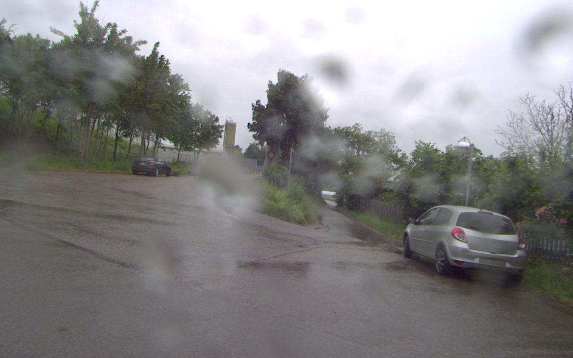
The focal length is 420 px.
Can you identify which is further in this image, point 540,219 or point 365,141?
point 365,141

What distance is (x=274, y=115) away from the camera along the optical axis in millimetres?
37300

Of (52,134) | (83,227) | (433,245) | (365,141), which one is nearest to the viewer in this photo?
(83,227)

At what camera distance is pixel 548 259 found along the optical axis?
32.0 ft

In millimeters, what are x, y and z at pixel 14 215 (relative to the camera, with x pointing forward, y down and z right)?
(8919, 733, -5734)

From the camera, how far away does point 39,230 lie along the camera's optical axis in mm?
7559

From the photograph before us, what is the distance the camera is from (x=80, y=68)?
26.4 meters

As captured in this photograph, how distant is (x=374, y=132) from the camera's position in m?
65.9

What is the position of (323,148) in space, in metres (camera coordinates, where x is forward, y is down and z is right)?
(58.61, -4.08, 5.15)

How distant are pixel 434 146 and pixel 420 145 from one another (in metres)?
1.26

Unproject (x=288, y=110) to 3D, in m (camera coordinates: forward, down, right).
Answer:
(38.03, -5.95, 0.18)

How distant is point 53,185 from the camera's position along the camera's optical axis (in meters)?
15.8

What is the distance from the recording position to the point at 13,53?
95.7 ft

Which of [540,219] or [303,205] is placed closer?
[540,219]

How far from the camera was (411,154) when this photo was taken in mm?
19639

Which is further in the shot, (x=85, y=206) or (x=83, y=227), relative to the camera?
(x=85, y=206)

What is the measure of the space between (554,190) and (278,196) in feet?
39.2

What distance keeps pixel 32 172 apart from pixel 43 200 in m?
11.5

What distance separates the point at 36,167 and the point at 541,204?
24.7 m

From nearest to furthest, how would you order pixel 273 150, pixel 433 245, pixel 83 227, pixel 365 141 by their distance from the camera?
pixel 83 227
pixel 433 245
pixel 273 150
pixel 365 141

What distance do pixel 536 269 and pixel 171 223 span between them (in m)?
8.76

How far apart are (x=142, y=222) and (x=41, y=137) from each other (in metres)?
48.0

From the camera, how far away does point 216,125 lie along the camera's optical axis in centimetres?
5974
